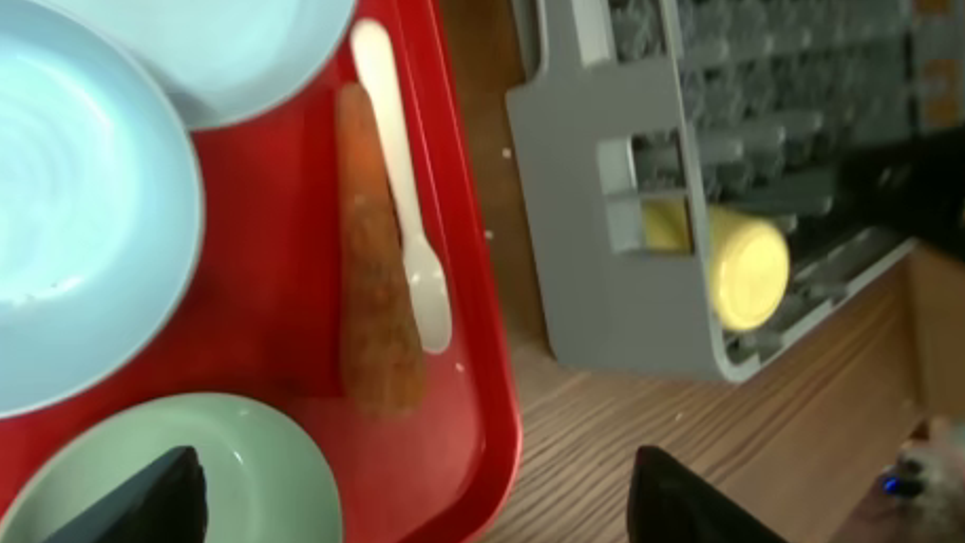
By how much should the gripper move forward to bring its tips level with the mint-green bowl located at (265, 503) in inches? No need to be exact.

5

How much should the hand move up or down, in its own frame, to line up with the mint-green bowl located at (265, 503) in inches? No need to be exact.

down by 6

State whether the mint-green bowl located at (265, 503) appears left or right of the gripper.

left

